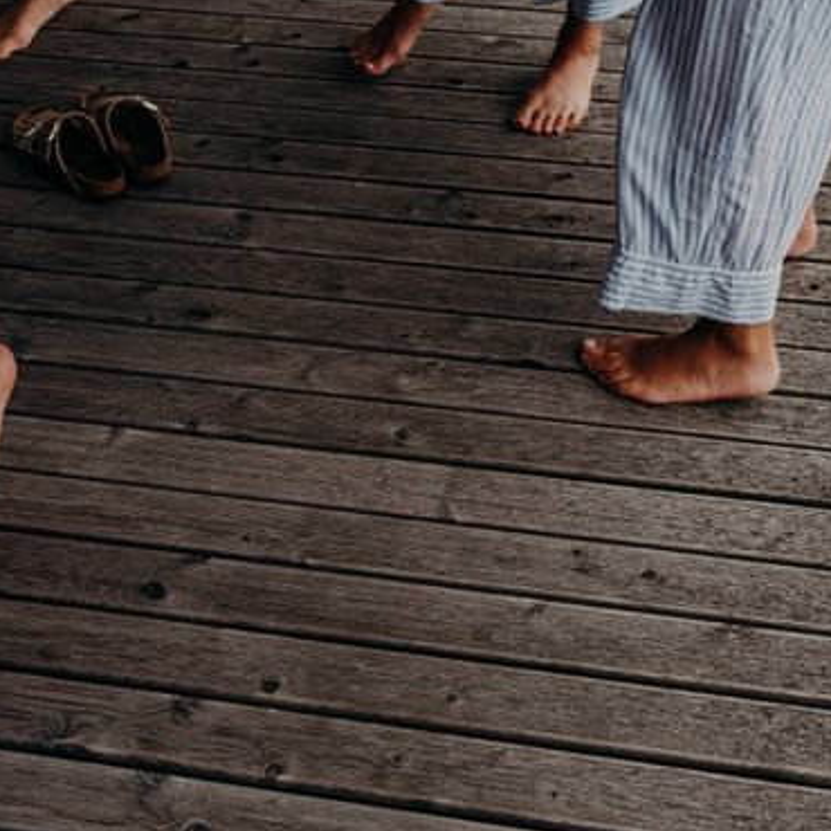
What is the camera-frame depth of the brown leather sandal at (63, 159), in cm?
243.6
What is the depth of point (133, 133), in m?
2.439
